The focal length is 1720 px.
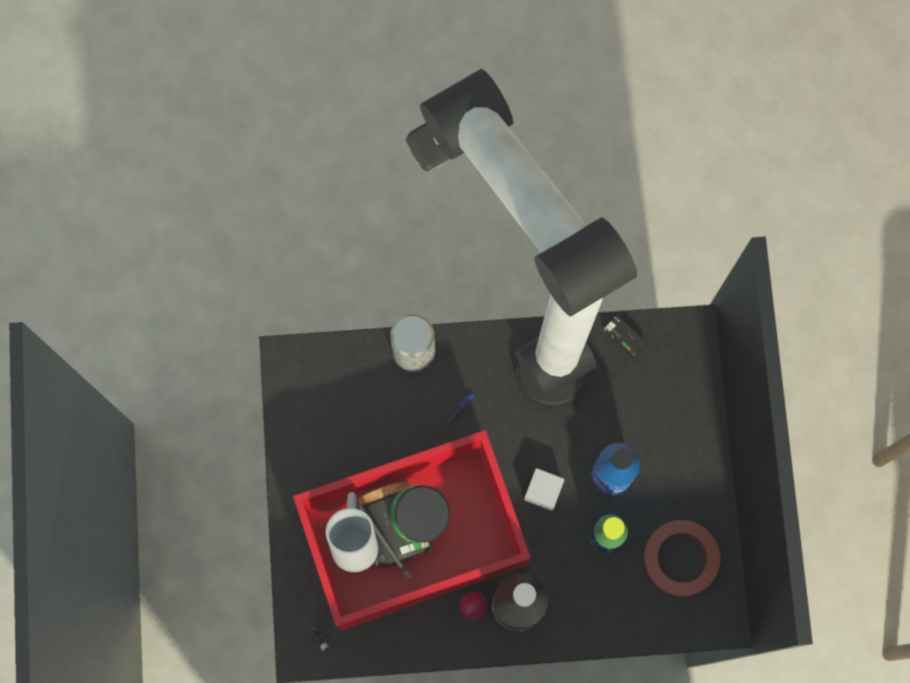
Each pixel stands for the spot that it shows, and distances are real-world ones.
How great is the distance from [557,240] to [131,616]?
156.4 cm

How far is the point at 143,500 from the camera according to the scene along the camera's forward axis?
11.184 feet

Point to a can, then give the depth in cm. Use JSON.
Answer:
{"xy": [420, 513], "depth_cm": 252.3}

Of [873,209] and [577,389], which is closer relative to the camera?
[577,389]

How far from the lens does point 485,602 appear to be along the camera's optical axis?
101.85 inches

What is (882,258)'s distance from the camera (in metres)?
3.516

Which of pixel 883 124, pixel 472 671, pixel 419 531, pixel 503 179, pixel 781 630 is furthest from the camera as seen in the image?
pixel 883 124

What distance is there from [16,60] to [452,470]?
153.4 centimetres

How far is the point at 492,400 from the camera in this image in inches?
105.77

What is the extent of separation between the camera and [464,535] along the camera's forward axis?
2.639m

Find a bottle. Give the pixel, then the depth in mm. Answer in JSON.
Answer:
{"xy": [615, 469], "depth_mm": 2509}

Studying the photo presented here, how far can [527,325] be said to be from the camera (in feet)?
8.898

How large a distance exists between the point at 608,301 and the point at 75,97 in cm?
118.7

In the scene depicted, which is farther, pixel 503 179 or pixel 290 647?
pixel 290 647

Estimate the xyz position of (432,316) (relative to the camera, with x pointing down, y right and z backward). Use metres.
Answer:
(-0.051, -0.046, -3.489)

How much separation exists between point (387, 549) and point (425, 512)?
0.079 m

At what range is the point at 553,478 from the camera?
2.614 metres

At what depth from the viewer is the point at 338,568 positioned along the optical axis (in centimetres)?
262.8

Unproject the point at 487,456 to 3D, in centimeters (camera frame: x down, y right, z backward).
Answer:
(17.1, 4.8, -254.7)
